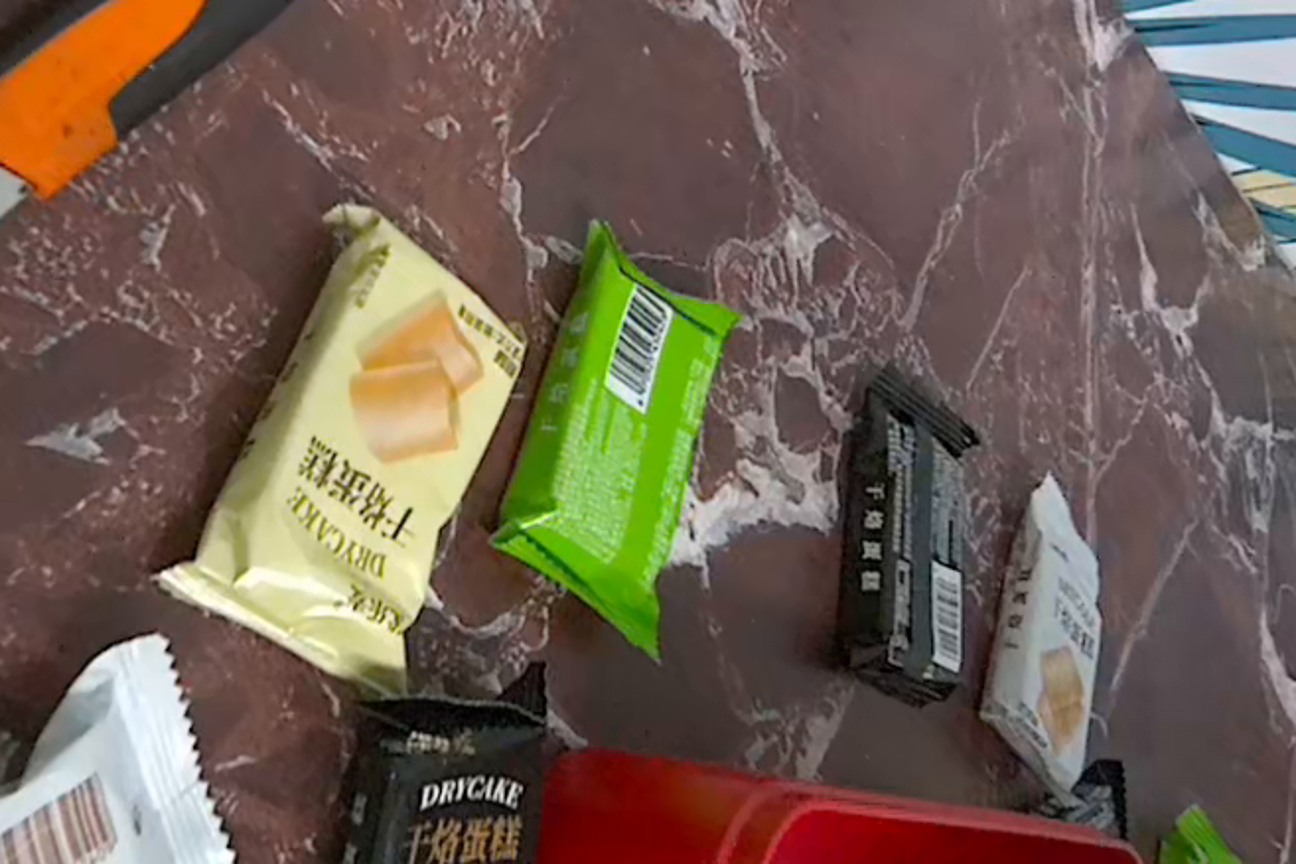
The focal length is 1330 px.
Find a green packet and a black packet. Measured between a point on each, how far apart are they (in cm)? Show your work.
Green packet: at (628, 367), depth ≈ 30.2 cm
Black packet: at (444, 778), depth ≈ 24.6 cm
Offset in the image plane ≈ 7.9 cm
Depth offset = 30.2 - 24.6 = 5.6 cm
Distance = √(offset in the image plane² + depth offset²) = √(7.9² + 5.6²) = 9.7 cm
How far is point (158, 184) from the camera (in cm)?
24.2
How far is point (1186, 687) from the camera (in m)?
0.535
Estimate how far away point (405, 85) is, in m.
0.284
